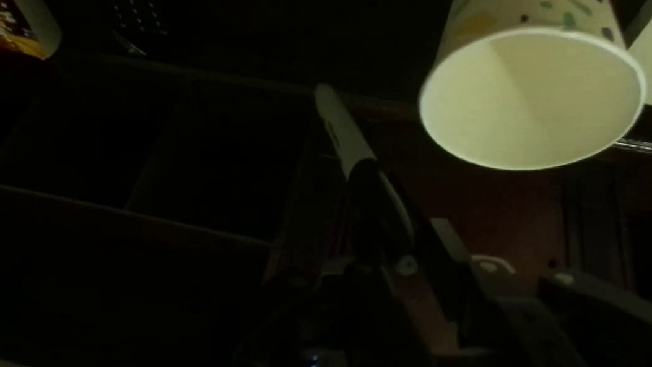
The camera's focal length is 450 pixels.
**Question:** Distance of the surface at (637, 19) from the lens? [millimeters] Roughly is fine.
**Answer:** 251 millimeters.

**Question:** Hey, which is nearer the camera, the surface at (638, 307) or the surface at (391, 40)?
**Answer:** The surface at (638, 307).

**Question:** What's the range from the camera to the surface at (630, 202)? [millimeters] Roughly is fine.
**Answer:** 396 millimeters.

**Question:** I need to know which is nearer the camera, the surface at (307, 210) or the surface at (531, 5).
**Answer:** The surface at (531, 5).

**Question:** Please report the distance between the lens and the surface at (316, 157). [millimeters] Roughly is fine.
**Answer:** 360 millimeters.

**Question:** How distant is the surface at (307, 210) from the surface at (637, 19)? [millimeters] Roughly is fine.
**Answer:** 226 millimeters.

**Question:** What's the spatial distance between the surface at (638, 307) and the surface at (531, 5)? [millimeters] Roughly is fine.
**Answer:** 119 millimeters.

